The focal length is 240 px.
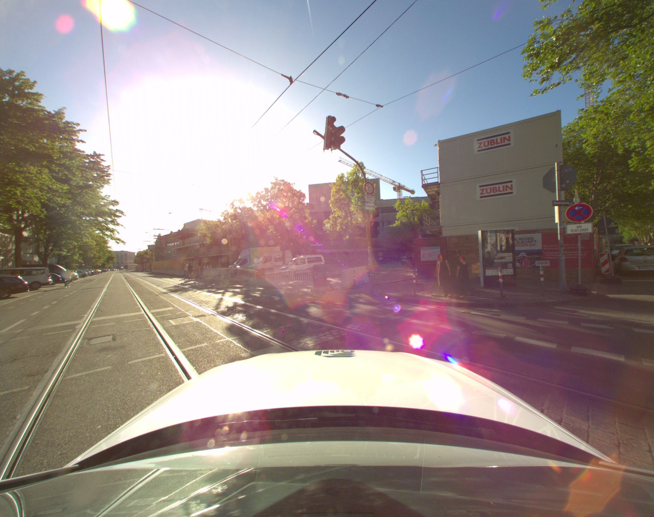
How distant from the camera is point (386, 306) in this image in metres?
7.79

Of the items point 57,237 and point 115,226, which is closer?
point 57,237

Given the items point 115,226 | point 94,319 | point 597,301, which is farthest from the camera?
point 115,226

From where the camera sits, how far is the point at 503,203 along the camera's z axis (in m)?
14.4

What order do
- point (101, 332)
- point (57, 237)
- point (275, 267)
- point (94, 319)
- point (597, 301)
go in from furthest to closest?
1. point (57, 237)
2. point (275, 267)
3. point (94, 319)
4. point (597, 301)
5. point (101, 332)

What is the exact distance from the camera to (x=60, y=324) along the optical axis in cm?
745

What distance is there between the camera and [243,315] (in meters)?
7.24

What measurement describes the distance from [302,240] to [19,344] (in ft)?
123

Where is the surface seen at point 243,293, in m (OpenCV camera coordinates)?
(-4.62, 1.91, 12.83)

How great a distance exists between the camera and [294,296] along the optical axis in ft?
36.5

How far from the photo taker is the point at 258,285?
18324 mm

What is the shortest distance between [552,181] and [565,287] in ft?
12.3

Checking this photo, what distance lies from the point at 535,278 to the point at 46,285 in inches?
1506

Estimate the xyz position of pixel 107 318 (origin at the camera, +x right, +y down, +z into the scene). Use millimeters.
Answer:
(-7306, 1973, 7965)

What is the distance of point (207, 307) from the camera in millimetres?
9120

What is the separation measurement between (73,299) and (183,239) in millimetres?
50531

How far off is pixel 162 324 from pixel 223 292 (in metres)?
7.43

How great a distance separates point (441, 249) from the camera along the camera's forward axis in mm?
14895

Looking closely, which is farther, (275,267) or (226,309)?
(275,267)

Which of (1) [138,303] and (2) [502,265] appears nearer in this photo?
(2) [502,265]

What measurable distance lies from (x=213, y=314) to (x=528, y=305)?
31.1 ft

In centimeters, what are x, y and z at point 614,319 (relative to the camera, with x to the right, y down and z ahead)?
(600, 132, 519)

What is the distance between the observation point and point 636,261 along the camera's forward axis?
39.5 ft
